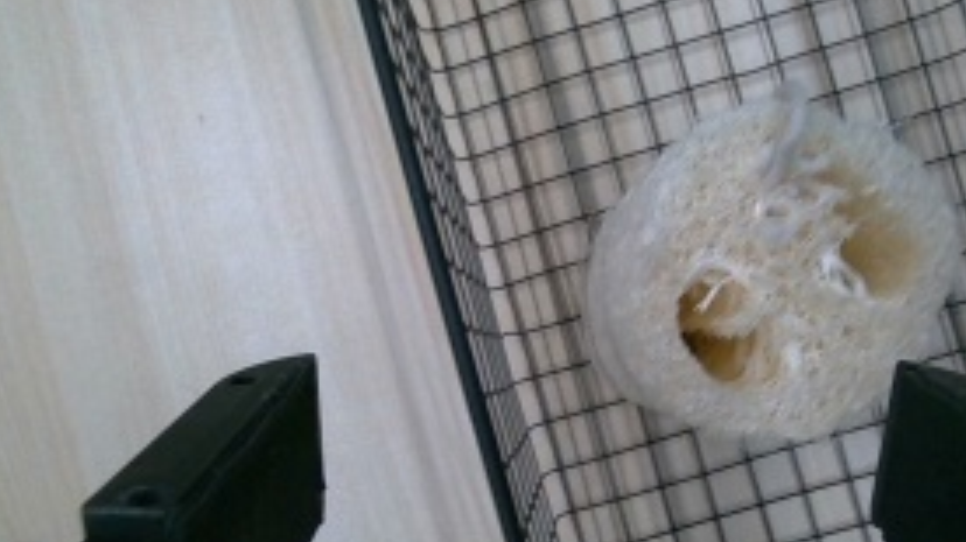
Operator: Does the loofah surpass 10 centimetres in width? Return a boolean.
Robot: false
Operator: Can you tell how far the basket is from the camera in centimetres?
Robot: 13.8 centimetres
